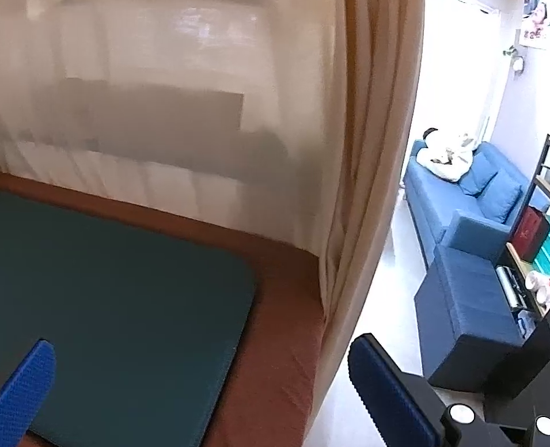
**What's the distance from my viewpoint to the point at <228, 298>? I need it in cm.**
62.7 cm.

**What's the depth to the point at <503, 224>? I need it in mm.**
1655 mm.

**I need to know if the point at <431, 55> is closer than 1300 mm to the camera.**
No.

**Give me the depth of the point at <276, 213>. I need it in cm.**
78.9 cm.

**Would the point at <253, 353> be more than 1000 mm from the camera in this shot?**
No.

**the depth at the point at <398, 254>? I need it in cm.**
215.2 cm.

